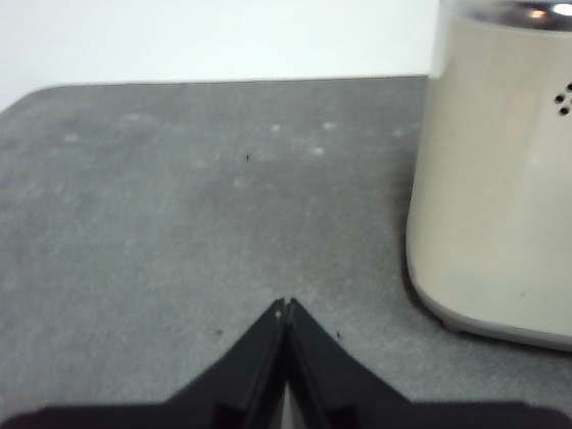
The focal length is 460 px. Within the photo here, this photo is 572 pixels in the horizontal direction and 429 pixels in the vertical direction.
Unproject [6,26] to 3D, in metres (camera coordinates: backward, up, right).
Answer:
(-0.659, 0.266, -0.394)

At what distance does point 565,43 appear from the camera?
0.170m

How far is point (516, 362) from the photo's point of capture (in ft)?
0.828

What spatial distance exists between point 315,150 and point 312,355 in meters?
0.408

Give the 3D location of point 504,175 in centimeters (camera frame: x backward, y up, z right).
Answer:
(-20.5, 1.7, 9.6)

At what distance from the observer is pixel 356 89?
0.657 m

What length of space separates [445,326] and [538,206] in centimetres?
9.8

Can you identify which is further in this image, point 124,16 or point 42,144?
point 124,16

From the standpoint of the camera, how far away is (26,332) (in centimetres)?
28.3

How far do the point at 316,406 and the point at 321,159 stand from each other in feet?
1.315

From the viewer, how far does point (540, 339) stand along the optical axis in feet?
0.799

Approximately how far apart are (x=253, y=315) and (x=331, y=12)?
50.9 cm

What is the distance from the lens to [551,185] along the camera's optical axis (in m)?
0.198

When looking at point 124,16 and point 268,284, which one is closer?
point 268,284

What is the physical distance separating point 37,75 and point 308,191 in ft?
1.687

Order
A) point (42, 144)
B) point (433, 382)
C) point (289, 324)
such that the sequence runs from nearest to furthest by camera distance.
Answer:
point (289, 324)
point (433, 382)
point (42, 144)

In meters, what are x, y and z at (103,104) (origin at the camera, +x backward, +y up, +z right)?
(-0.636, 0.150, -0.248)

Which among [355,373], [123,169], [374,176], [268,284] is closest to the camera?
[355,373]

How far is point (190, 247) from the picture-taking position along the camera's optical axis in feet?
1.150

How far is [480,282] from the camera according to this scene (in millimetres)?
236

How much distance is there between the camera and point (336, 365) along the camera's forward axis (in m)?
0.091

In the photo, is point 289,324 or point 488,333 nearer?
point 289,324

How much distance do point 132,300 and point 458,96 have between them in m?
0.229
